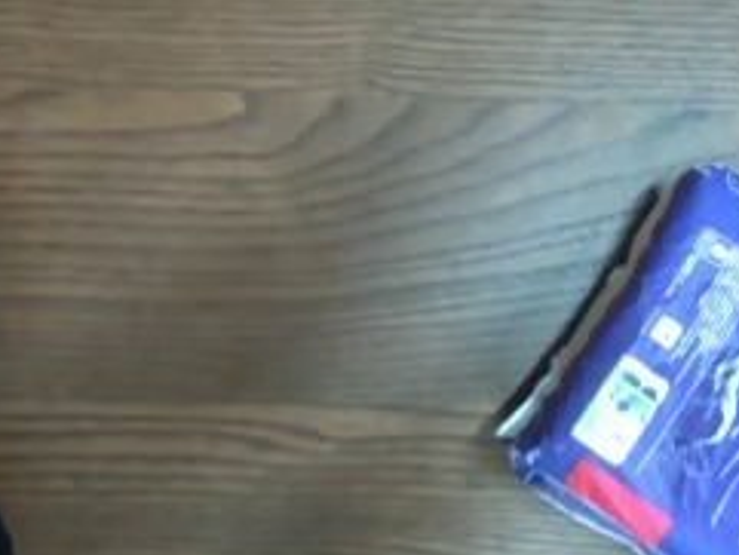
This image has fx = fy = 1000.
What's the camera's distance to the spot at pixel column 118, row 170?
From where the picture was taken, the spot at pixel column 118, row 170 is about 16.3 inches away.
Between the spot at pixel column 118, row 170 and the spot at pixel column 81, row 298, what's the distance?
Going straight from the spot at pixel column 118, row 170 to the spot at pixel column 81, row 298 covers 2.1 inches.
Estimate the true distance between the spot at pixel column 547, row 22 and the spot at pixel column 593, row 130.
The straight-line distance between the spot at pixel column 547, row 22 and the spot at pixel column 593, row 130 is 1.9 inches.
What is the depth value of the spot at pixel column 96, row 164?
The range from the camera to the spot at pixel column 96, row 164 is 16.3 inches.
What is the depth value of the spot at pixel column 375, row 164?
The spot at pixel column 375, row 164 has a depth from the camera of 15.9 inches.
